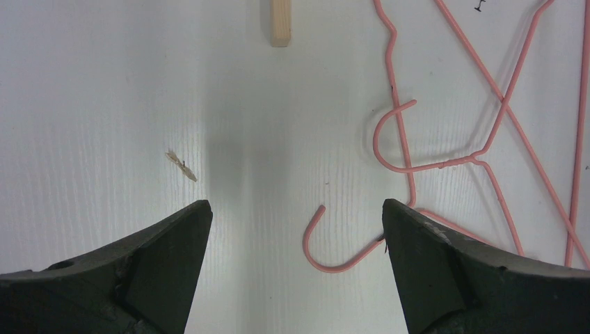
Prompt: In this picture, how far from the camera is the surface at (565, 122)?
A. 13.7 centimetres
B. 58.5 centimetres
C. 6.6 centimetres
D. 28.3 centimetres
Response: D

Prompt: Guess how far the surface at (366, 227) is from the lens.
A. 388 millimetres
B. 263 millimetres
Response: B

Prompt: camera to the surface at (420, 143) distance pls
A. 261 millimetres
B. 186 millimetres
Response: A

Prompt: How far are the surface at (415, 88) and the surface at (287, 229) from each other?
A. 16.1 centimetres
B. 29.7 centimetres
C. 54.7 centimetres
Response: A

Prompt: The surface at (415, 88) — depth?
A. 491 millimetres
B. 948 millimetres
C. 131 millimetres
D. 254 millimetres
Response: D

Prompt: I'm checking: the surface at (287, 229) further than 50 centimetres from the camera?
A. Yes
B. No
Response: B

